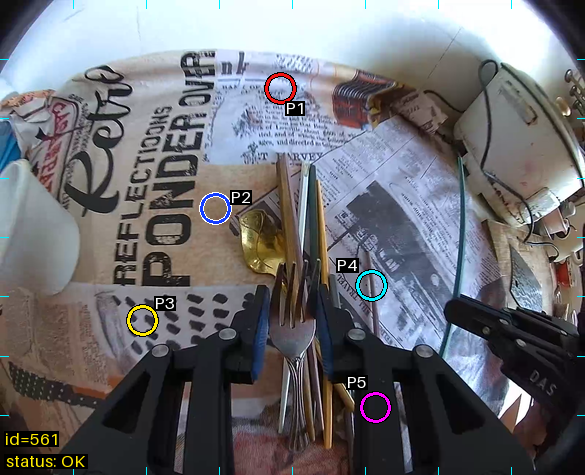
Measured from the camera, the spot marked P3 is 12.9 centimetres away.
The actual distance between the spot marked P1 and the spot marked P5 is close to 32.7 centimetres.
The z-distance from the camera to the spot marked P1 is 25.7 centimetres.
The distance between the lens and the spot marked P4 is 17.5 centimetres.
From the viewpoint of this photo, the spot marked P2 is 17.4 centimetres away.
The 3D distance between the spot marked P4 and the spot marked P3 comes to 18.2 centimetres.
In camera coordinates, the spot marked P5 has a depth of 4.4 centimetres.
